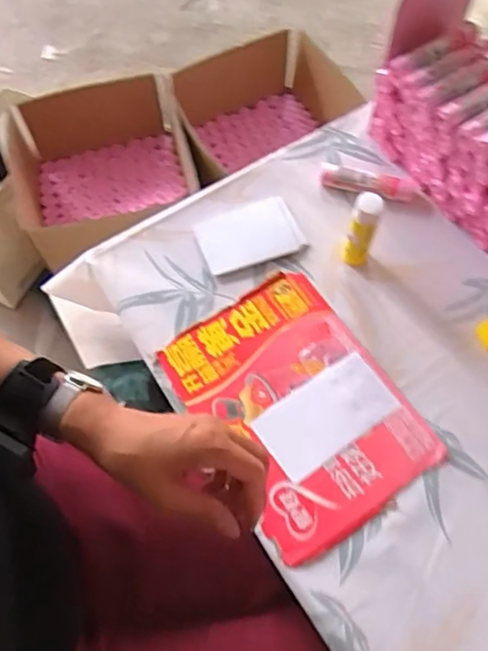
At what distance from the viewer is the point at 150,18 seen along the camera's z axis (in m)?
1.79

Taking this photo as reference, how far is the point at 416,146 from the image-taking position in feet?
2.46

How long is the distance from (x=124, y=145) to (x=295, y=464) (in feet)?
2.74

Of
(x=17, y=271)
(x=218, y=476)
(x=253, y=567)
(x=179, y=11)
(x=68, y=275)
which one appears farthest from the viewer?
(x=179, y=11)

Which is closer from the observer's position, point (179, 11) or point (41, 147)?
point (41, 147)

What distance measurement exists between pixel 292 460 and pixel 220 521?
18.8 cm

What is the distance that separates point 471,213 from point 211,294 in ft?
1.07

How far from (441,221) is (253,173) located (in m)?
0.26

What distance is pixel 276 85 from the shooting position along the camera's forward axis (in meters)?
1.26

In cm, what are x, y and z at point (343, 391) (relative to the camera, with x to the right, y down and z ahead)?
(10.9, 7.3, 65.6)

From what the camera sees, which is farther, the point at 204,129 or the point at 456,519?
the point at 204,129

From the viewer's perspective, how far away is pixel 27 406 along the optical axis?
447 millimetres

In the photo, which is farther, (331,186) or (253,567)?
(331,186)

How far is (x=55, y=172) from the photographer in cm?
118.8

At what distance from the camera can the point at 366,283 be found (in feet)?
2.37

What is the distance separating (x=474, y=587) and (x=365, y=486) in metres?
0.14

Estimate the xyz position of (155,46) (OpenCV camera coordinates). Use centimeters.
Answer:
(-26.2, -82.5, 178.9)

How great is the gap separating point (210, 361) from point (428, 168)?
1.201 ft

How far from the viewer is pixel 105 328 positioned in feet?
3.16

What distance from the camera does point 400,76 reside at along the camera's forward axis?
0.70 metres

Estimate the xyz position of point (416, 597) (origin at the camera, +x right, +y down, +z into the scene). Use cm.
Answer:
(16.3, 25.8, 56.0)

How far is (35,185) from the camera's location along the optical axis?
3.830ft

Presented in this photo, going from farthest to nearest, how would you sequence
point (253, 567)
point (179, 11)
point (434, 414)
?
point (179, 11) → point (434, 414) → point (253, 567)
